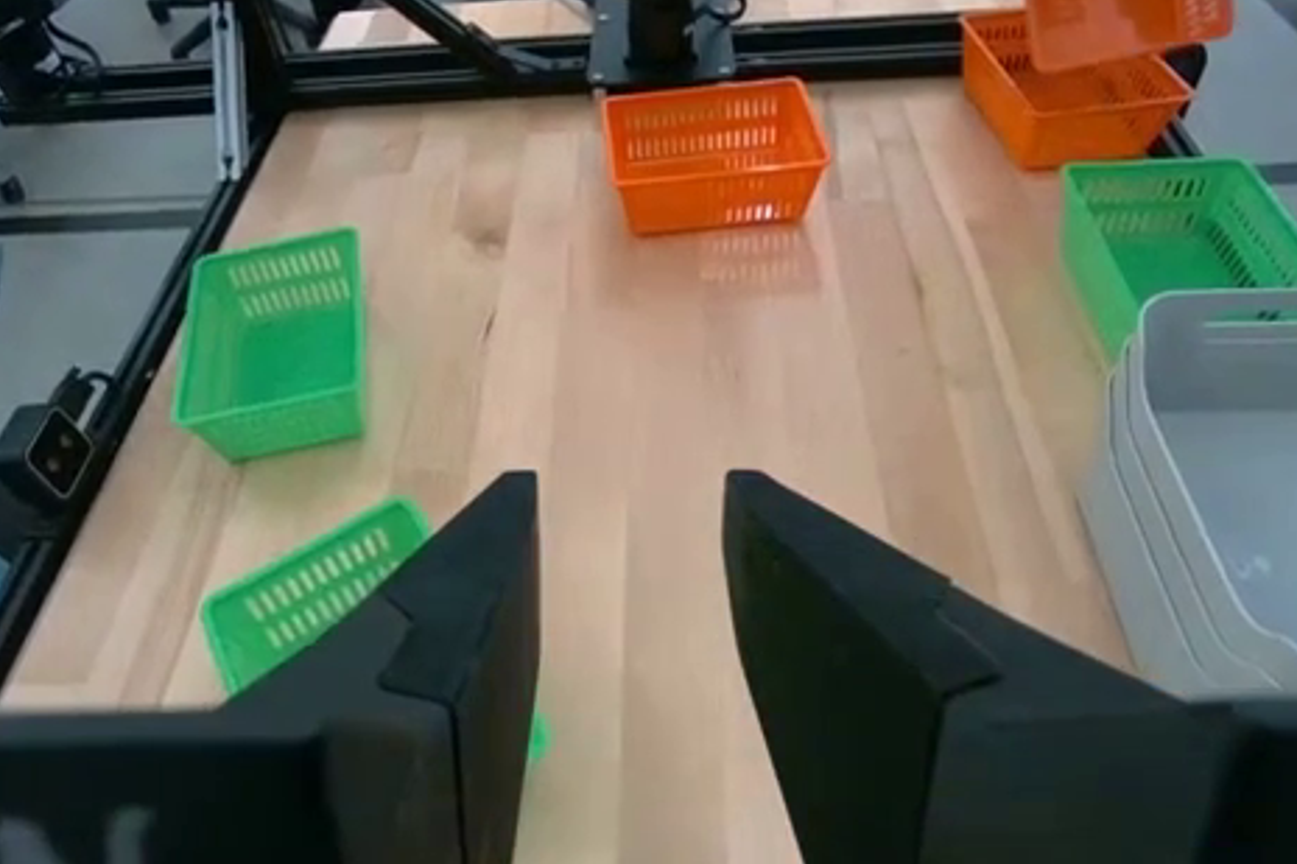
- If this photo were rotated 90 degrees clockwise, would the green basket at pixel 303,281 end up nearer the bottom or top? Return JSON.
- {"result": "top"}
- Dragging the green basket at pixel 303,281 to the left in the image: toward the centre or away from the centre? Return JSON.
- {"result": "away from the centre"}
